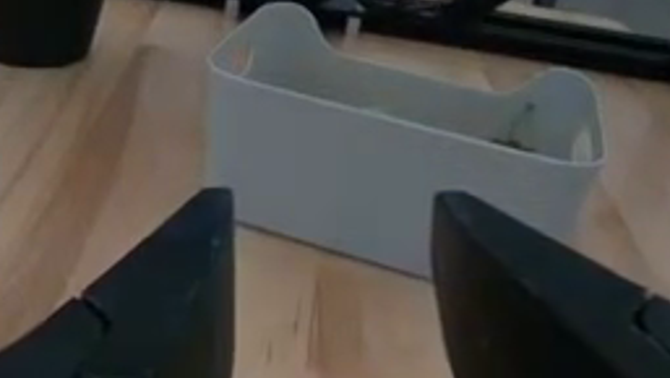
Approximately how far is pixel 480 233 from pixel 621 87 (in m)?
0.725

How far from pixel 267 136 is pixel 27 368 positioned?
35.1 cm

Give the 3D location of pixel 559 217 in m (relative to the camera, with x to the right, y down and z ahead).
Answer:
(0.100, 0.012, 0.395)

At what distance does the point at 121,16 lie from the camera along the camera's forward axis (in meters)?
0.672

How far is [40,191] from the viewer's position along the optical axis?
1.393 feet

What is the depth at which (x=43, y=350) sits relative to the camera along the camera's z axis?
65mm

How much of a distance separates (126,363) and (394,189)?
0.346 m

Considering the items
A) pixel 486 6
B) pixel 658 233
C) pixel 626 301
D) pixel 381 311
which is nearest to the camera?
pixel 626 301

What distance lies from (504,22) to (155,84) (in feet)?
1.296

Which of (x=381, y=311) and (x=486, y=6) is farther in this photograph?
(x=486, y=6)

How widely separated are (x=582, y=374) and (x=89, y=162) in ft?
1.376

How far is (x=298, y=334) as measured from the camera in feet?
1.223

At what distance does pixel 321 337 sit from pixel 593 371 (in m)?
0.308

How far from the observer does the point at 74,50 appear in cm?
56.9

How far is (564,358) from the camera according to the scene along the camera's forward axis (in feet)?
0.246

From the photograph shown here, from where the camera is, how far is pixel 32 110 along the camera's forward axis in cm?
49.9

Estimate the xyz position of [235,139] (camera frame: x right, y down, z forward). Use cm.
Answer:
(-5.0, -2.5, 41.8)

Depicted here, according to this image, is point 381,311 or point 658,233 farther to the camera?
point 658,233

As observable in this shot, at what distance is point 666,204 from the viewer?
563 mm

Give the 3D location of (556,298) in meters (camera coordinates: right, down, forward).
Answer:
(0.019, 0.009, 0.079)

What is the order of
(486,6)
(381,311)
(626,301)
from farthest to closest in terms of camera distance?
1. (486,6)
2. (381,311)
3. (626,301)

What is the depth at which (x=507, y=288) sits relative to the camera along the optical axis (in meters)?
0.086
